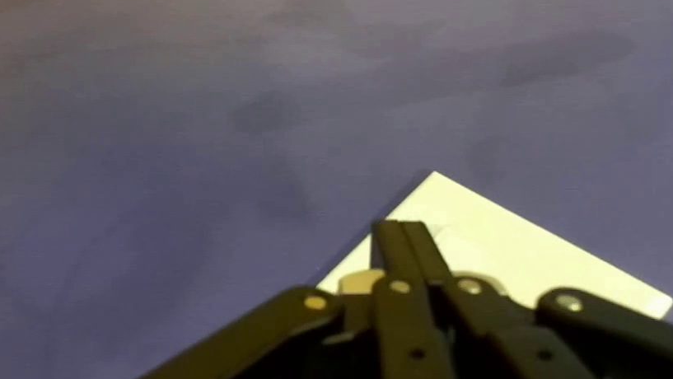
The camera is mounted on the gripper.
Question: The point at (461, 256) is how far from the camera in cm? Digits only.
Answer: 30.4

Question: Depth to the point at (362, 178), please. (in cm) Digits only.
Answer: 34.5

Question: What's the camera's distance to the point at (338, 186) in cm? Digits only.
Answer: 34.4

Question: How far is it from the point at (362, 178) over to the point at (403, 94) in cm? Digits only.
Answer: 6.4

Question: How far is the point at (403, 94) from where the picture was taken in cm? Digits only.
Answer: 37.2

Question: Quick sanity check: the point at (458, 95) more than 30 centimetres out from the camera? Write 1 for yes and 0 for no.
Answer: 1

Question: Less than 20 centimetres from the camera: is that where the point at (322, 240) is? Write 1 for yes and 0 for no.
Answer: 0

